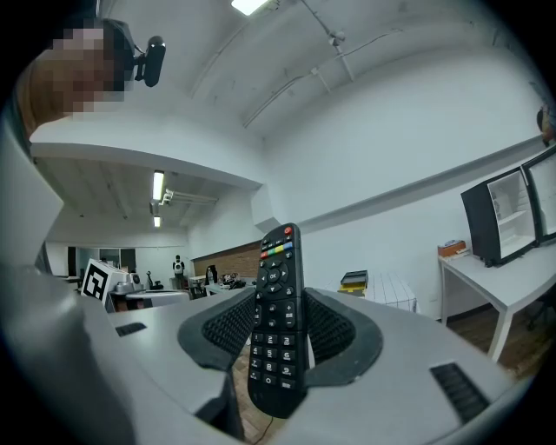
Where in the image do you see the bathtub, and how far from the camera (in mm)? I don't see any bathtub in this image.
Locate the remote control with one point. (277, 321)
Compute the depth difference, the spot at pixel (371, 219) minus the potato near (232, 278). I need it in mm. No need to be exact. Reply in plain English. The camera can't see the potato from here.
